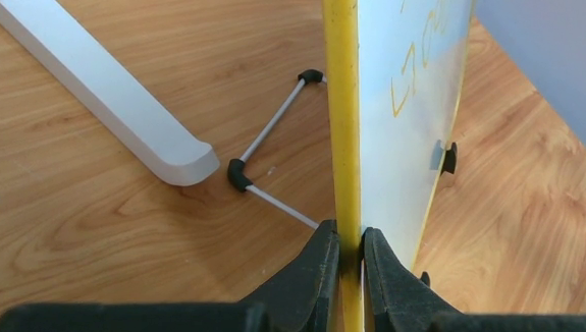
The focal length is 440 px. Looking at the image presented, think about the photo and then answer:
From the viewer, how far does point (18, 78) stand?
288mm

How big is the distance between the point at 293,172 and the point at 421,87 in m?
0.16

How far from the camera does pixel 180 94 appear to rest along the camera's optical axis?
1.101 feet

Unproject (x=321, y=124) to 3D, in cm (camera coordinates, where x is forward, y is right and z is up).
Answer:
(38.6, 2.6, 3.6)

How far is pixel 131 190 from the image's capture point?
0.920 feet

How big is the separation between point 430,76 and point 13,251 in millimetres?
229

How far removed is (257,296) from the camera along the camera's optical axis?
0.282ft

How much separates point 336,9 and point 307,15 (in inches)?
15.26

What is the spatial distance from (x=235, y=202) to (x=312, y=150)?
8.8 cm

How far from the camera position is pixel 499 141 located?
51.7 centimetres

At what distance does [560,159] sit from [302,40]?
401 mm

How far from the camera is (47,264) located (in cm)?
24.1

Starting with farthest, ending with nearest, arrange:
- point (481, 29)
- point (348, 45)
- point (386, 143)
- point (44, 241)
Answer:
point (481, 29) → point (44, 241) → point (386, 143) → point (348, 45)

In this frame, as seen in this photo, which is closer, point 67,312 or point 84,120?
point 67,312

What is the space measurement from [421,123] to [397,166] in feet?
0.16

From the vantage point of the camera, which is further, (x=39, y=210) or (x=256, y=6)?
(x=256, y=6)

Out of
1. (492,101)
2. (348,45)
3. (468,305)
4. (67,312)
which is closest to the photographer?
(67,312)

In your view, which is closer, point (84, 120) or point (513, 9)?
point (84, 120)

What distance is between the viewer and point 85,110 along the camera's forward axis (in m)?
0.30

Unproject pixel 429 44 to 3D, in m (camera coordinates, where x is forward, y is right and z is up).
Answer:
(0.203, 0.065, 0.058)

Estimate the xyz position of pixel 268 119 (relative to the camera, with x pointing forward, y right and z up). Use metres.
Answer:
(0.361, -0.018, 0.037)

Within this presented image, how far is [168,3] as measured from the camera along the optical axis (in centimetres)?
37.8

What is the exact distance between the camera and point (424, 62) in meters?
0.20
